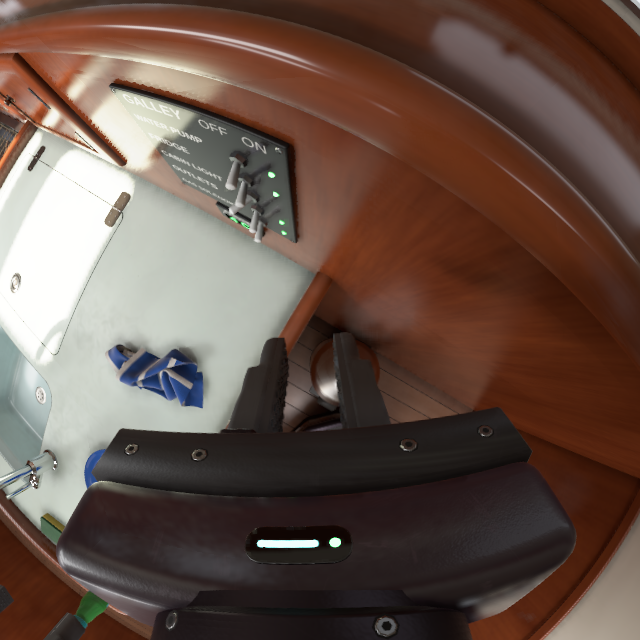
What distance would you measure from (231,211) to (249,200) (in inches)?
0.86

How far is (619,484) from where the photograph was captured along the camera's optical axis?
48.0 cm

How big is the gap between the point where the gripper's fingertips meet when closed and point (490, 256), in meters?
0.13

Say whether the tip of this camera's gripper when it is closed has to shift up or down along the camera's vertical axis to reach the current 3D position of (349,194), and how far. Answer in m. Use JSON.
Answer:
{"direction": "up", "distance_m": 0.107}

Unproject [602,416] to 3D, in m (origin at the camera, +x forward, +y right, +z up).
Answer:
(0.279, 0.381, -0.130)

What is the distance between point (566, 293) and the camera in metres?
0.15

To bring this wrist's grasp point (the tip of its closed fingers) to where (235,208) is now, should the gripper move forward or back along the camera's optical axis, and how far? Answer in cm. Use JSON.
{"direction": "forward", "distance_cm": 13.2}

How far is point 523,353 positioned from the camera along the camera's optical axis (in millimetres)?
287

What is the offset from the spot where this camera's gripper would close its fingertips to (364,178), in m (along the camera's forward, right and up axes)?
(0.014, 0.033, 0.105)

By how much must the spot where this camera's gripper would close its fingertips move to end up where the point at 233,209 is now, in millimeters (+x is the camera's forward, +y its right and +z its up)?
(132, -84, 130)

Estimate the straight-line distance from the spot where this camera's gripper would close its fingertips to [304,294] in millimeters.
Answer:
346

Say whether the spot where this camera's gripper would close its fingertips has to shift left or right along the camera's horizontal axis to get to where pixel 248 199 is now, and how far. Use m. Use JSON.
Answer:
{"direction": "left", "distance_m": 0.069}

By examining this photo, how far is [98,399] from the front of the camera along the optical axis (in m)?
0.52

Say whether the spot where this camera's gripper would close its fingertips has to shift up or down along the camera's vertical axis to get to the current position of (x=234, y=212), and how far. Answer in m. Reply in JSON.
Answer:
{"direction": "up", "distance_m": 0.127}

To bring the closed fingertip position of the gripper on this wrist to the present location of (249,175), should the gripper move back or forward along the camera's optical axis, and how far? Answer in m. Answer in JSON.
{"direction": "forward", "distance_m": 0.089}

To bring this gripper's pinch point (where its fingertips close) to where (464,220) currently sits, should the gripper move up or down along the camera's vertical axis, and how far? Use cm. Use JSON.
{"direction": "up", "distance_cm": 7.4}

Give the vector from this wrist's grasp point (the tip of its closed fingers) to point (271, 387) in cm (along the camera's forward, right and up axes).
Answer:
(-4.6, -1.4, -0.9)

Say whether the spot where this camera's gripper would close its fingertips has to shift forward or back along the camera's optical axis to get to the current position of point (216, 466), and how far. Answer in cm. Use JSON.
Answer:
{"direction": "back", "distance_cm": 9.9}
